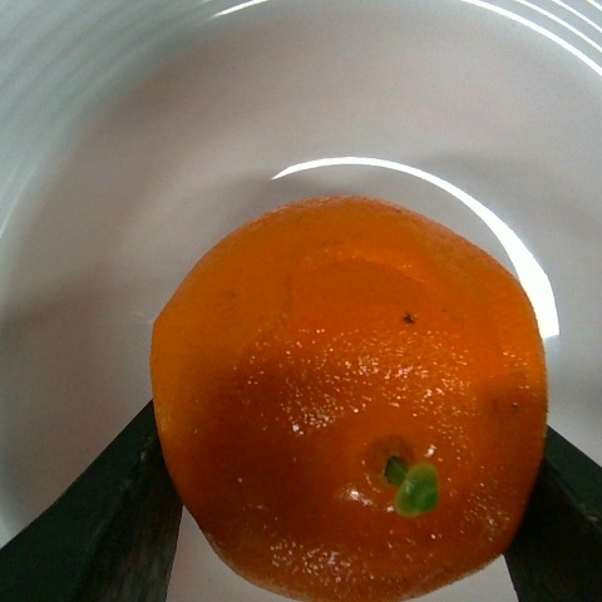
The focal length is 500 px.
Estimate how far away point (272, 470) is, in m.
0.069
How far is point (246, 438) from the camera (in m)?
0.069
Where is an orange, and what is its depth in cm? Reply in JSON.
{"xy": [351, 401], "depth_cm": 6.7}
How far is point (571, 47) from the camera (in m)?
0.107
